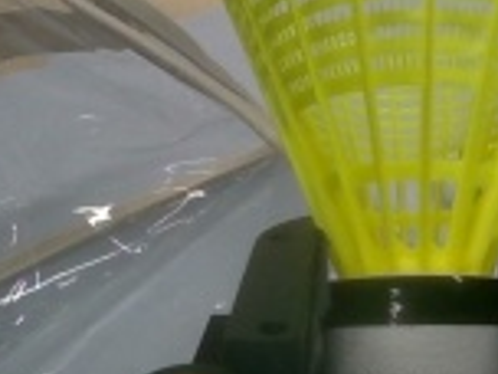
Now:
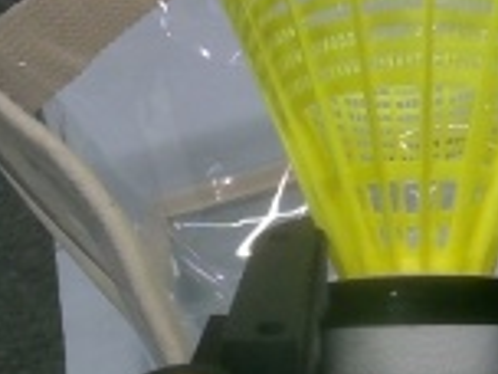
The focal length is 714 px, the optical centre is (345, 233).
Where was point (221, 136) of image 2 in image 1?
out of view
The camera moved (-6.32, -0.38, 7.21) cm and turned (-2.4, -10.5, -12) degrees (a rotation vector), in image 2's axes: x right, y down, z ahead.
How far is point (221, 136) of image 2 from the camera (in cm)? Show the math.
Match in image 1: out of view, so can't triangulate
Depth ≈ 30.5 cm
